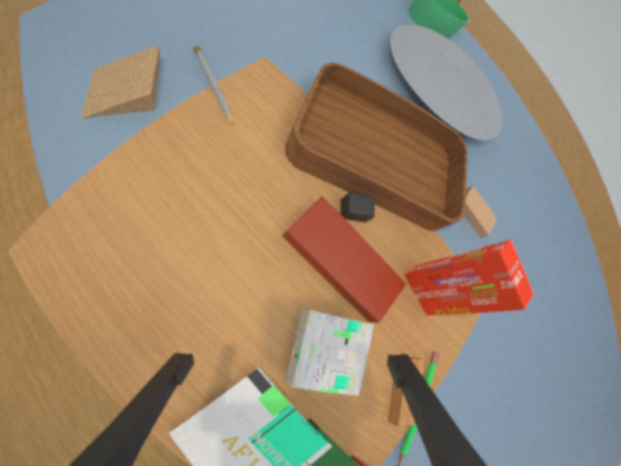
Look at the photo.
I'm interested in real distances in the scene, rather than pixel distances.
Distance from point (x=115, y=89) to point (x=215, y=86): 108 mm
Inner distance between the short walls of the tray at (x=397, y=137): 199 mm
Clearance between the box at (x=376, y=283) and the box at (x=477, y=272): 15 mm
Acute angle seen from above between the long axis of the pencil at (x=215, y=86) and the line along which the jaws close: 62°
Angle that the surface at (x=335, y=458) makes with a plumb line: 90°
